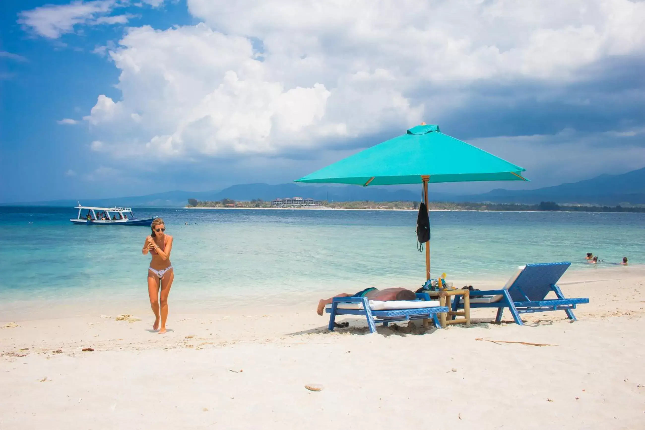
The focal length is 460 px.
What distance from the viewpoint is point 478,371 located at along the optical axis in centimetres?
380

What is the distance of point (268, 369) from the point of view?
388 centimetres

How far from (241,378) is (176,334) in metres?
3.36

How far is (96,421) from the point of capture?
2.98m

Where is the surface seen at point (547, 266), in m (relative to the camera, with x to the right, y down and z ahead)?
(2.72, 0.62, 5.60)

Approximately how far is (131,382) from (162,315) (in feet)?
10.1

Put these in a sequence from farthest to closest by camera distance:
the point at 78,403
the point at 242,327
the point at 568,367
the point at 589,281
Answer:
the point at 589,281 > the point at 242,327 > the point at 568,367 > the point at 78,403

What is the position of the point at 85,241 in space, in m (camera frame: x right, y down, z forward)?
(-13.37, 1.47, 26.11)

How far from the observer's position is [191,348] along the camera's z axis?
15.3ft

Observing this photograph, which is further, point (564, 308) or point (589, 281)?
point (589, 281)

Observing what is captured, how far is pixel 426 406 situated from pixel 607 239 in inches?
1181

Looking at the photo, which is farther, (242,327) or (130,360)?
(242,327)

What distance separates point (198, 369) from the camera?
12.7 ft

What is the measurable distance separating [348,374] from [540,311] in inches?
146

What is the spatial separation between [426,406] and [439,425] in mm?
250

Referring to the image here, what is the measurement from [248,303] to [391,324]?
15.0 feet

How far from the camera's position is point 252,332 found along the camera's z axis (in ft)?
21.9

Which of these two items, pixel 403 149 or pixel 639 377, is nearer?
pixel 639 377

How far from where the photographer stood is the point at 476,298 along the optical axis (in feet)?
20.0

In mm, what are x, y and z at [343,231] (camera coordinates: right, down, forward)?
(1606, 1293, 35438)

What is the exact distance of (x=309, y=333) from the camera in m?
5.87

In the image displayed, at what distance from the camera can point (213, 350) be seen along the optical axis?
14.9 ft

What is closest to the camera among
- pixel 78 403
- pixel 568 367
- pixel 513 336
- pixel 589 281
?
pixel 78 403
